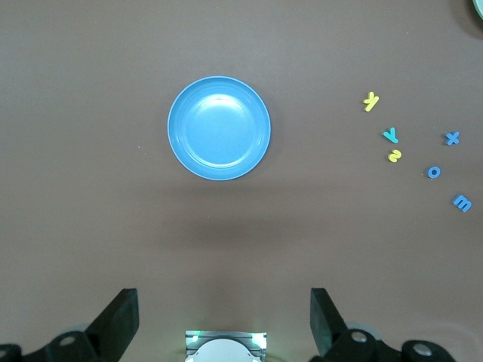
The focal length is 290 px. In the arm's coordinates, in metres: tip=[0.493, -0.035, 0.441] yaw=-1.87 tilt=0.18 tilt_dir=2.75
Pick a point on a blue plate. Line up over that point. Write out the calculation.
Blue plate: at (219, 120)
Spot straight below the gripper: (242, 156)
Offset right in the picture ≈ -0.043 m
Offset up in the picture ≈ 0.072 m
Picture right, in the arm's axes = (cos(yaw), sin(yaw)) = (cos(-1.87), sin(-1.87)) = (-0.295, -0.956)
Picture up, in the arm's axes = (-sin(yaw), cos(yaw)) = (0.956, -0.295)
Move = offset right · picture right + offset up · picture up = -0.043 · (-0.295, -0.956) + 0.072 · (0.956, -0.295) = (0.082, 0.020) m
Target = tip + move = (0.493, -0.035) + (0.082, 0.020) = (0.575, -0.015) m
Length of the move = √(0.082² + 0.020²) = 0.084 m
Lined up before moving (within 0.02 m)? 0.084 ≥ 0.02, so no
